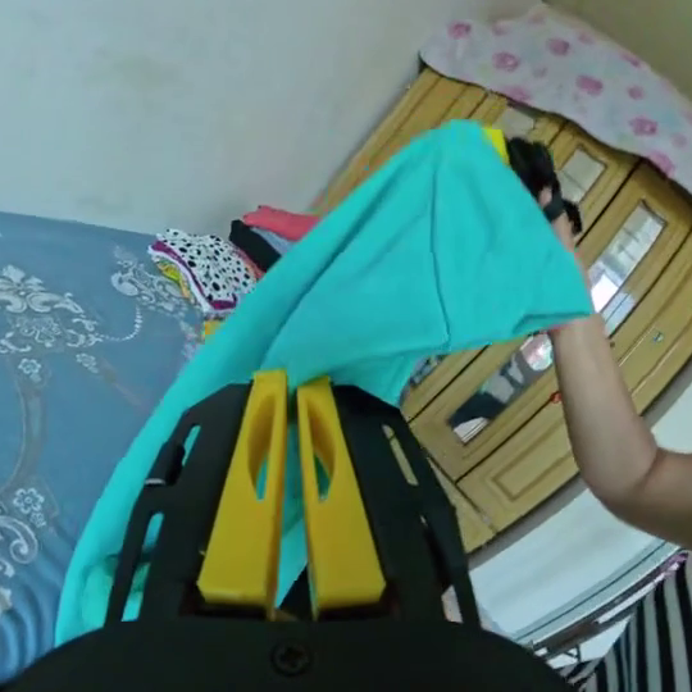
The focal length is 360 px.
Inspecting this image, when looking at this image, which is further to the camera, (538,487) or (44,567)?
(538,487)

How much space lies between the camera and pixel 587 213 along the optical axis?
182.3 centimetres

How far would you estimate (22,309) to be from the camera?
681 millimetres

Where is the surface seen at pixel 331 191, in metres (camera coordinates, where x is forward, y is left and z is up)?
(2.362, 0.079, 1.051)

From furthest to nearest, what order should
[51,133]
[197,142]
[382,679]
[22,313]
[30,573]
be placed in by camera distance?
[197,142]
[51,133]
[22,313]
[30,573]
[382,679]

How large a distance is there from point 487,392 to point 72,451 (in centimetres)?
209.4

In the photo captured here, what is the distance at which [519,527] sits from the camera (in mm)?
1930

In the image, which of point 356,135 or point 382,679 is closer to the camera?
point 382,679

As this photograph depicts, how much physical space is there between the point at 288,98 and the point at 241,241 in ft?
2.556

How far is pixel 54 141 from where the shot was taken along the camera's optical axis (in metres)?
0.891

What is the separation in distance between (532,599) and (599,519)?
25.51 inches

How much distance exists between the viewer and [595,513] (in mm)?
1686

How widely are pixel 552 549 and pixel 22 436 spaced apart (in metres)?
2.468

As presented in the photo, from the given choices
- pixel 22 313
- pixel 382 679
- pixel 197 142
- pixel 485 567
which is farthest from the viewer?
pixel 485 567

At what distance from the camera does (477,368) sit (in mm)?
2116

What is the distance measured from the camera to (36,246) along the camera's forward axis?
2.902ft

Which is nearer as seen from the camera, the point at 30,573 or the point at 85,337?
the point at 30,573

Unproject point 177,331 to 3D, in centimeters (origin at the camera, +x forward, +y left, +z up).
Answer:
(111.0, 55.2, 5.8)

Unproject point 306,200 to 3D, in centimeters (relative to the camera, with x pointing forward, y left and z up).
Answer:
(230.8, 23.9, 96.9)

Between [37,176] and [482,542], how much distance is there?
293.3 cm

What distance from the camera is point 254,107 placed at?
1.477 metres

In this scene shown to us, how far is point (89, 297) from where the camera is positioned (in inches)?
35.92

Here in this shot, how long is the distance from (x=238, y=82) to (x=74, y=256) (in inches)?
40.04
